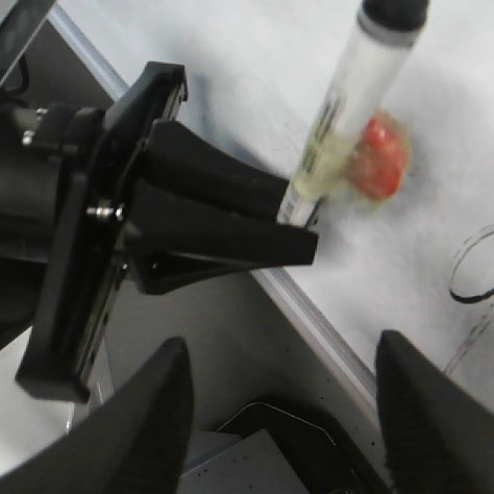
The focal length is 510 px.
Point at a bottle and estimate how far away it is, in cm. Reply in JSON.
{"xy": [390, 19], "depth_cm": 11.1}
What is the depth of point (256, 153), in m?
0.278
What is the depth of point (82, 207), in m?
0.174
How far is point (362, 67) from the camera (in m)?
0.124
